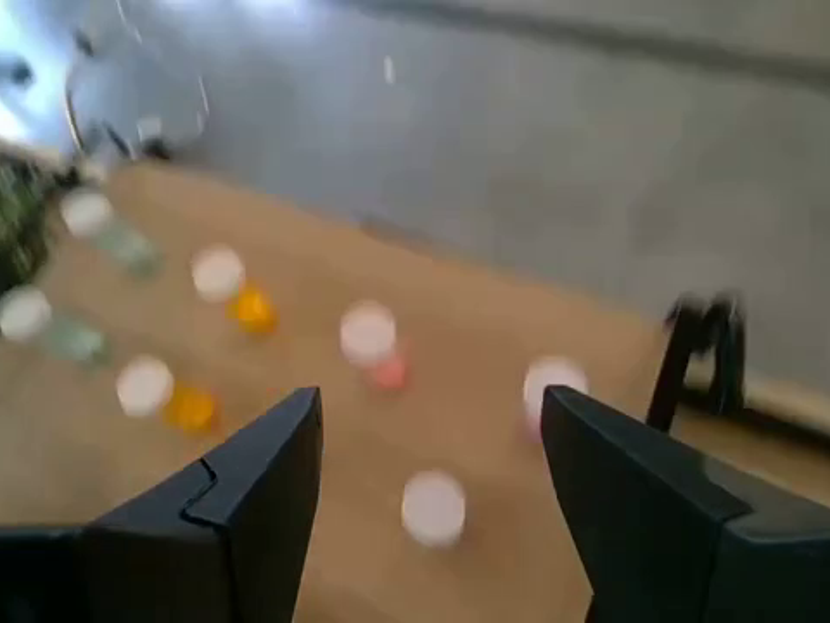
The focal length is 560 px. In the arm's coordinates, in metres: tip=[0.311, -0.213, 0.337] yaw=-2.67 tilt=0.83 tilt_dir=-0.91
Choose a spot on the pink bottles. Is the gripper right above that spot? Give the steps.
Pink bottles: pixel (433, 506)
Going straight down, the gripper lands at: (489, 517)
Error right in the image: about -0.020 m
Error up in the image: about -0.002 m
Image right, in the arm's axes = (cos(yaw), sin(yaw)) = (cos(-2.67), sin(-2.67)) = (-0.891, -0.454)
Image up, in the arm's axes = (-sin(yaw), cos(yaw)) = (0.454, -0.891)
Move = error right * image right + error up * image up = -0.020 * (-0.891, -0.454) + (-0.002) * (0.454, -0.891) = (0.017, 0.011) m
New position = tip + move = (0.311, -0.213) + (0.017, 0.011) = (0.328, -0.202) m
Length of the move = sqrt(0.017^2 + 0.011^2) = 0.02025 m
Lined up (within 0.02 m)? 0.02025 >= 0.02, so no
